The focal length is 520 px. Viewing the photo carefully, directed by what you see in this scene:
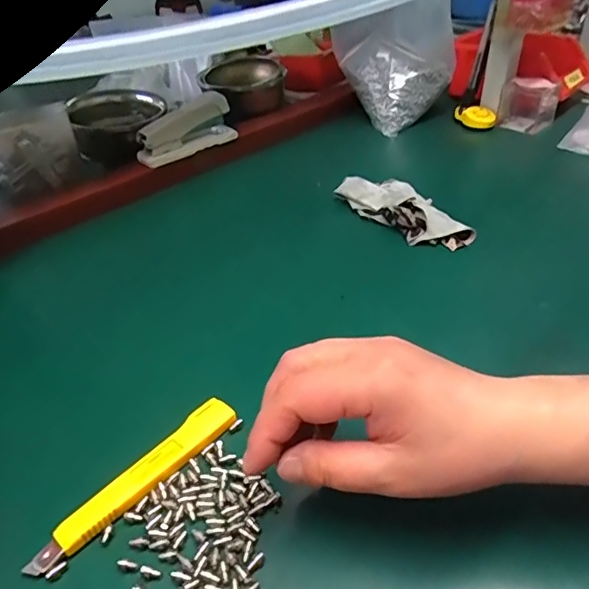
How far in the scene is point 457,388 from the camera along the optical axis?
227 mm

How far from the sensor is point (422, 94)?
70.2 centimetres

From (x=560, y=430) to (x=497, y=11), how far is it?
2.028 ft

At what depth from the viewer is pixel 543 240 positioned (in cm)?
65.3

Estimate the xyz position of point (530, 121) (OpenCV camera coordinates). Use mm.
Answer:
(313, -229, 689)

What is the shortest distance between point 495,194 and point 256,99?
351mm

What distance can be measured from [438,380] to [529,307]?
0.57 metres

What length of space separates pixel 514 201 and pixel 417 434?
512mm

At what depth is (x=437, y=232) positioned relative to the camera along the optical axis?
475mm

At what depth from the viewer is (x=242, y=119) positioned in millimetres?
733

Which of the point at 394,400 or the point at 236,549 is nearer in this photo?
the point at 394,400

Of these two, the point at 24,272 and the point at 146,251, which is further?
the point at 146,251

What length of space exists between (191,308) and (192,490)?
313 millimetres

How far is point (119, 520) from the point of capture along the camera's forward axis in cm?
27.3

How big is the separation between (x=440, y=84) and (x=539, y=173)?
0.652ft

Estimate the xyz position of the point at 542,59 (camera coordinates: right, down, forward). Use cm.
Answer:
(32.7, -30.9, 68.3)

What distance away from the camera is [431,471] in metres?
0.22

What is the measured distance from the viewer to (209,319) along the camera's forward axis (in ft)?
1.87

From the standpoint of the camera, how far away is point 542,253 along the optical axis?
666 millimetres

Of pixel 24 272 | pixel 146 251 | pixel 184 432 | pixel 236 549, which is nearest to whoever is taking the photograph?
pixel 236 549

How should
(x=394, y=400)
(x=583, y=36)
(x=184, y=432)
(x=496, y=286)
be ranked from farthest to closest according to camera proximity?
1. (x=583, y=36)
2. (x=496, y=286)
3. (x=184, y=432)
4. (x=394, y=400)

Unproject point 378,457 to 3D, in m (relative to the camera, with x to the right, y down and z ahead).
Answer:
(0.037, 0.071, 0.226)

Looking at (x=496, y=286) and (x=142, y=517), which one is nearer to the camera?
(x=142, y=517)
